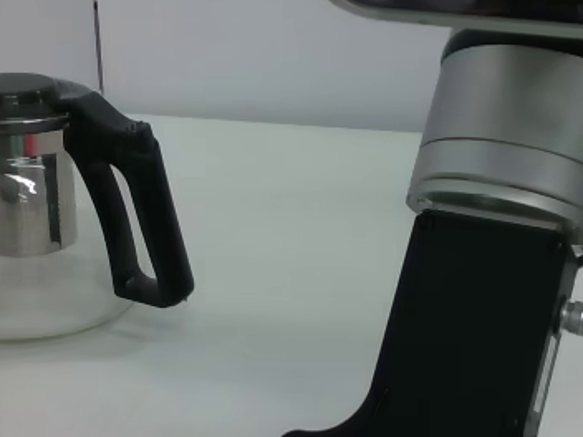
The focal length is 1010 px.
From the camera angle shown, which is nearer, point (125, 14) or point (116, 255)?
point (116, 255)

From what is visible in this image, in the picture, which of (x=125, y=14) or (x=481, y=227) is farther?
(x=125, y=14)

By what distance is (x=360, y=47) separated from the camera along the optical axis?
844 mm

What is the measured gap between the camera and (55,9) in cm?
79.9

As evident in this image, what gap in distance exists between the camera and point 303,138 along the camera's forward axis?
0.84 m

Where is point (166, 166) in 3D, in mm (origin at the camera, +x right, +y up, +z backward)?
(-95, 40, -768)

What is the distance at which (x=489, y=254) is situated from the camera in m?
0.25

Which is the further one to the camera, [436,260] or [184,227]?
[184,227]

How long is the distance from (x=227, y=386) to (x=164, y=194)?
0.09 meters

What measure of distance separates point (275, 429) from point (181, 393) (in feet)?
0.17

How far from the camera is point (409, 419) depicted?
0.830 feet

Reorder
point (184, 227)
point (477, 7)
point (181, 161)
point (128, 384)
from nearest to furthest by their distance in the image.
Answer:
1. point (477, 7)
2. point (128, 384)
3. point (184, 227)
4. point (181, 161)

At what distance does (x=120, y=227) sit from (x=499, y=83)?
0.893 feet

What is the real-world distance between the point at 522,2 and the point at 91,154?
0.927ft

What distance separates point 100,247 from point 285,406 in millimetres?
144

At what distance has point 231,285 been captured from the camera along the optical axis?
22.17 inches

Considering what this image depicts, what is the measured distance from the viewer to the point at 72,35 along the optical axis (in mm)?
831

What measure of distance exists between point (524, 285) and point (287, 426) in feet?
0.66

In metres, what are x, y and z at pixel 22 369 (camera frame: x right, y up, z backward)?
(-0.128, -0.072, -0.472)

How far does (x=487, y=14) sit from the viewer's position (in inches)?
9.16

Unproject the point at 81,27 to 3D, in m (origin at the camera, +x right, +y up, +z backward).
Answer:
(-0.175, 0.160, -0.845)

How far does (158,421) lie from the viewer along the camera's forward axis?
0.43 metres

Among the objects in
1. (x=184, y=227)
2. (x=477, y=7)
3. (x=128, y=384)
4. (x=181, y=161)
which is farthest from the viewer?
(x=181, y=161)
